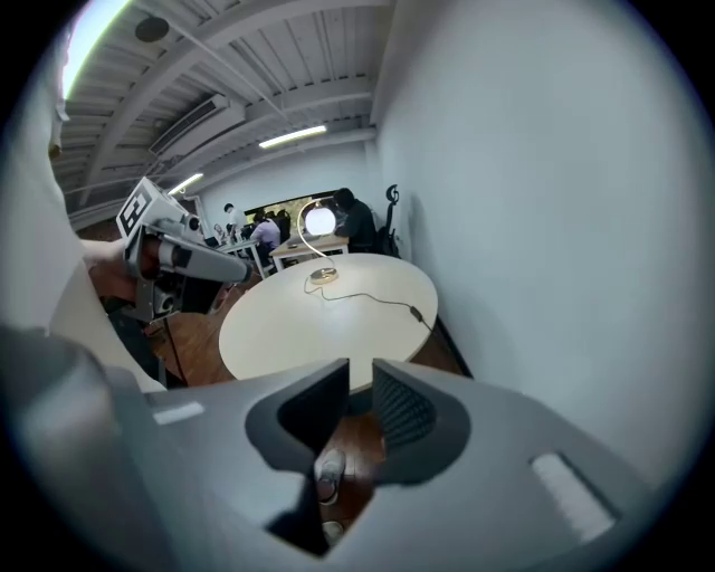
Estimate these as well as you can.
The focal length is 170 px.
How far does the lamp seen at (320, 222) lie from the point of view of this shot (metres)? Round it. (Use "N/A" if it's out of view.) Maybe 0.7 m.
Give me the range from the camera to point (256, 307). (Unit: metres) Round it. I'd estimate 0.7 m.
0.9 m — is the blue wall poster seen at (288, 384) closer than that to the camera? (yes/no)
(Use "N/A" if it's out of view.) N/A
